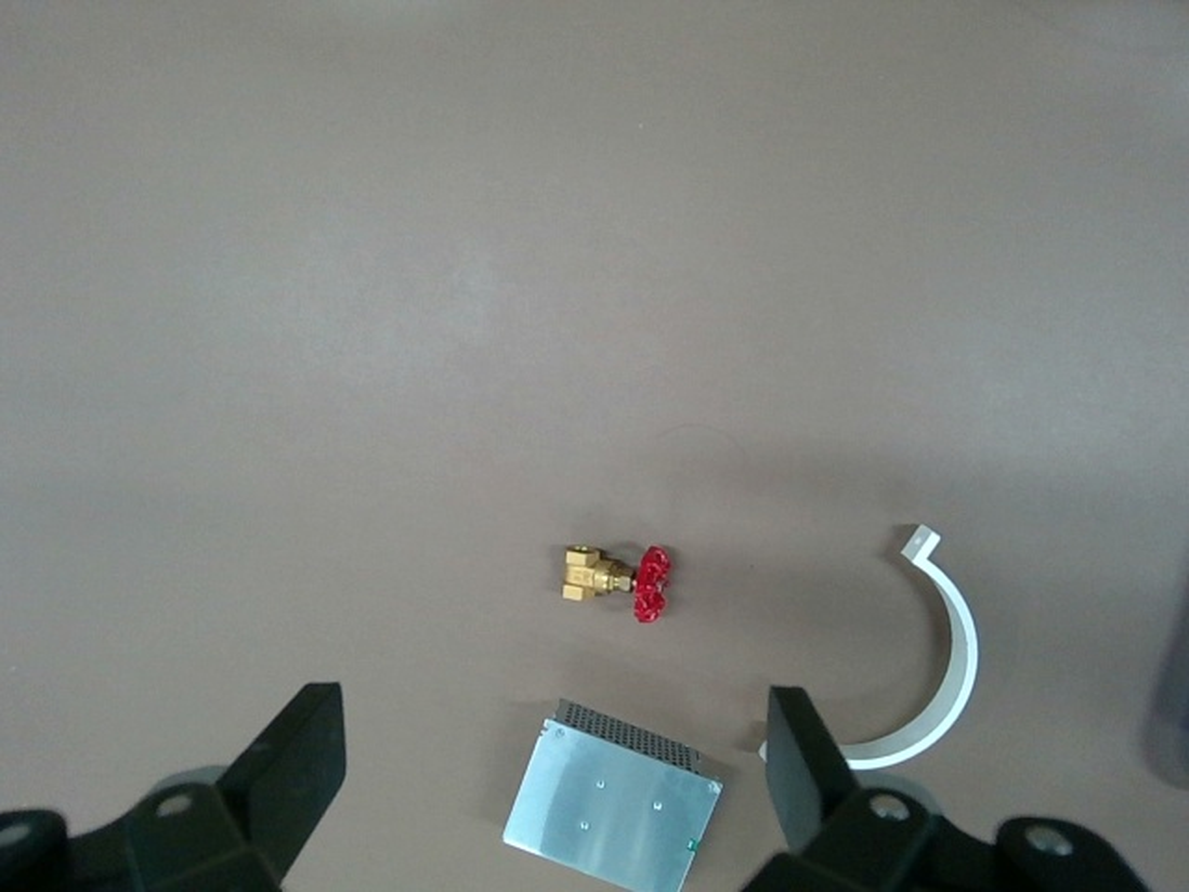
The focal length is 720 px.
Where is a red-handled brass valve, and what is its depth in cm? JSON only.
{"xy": [617, 578], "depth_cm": 49.7}
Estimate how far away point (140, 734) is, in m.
0.553
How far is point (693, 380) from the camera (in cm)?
50.7
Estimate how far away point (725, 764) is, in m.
0.528
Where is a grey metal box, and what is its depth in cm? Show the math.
Location: (614, 809)
Edges: (528, 767), (702, 834)
Size in pixels = sqrt((702 - 528)**2 + (834 - 767)**2) = 186 px
True size ~ 12.8 cm
Depth = focal length * true size / size in pixels = 720 * 12.8 / 186 = 49.5 cm
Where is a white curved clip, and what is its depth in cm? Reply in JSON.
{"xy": [963, 671], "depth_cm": 48.9}
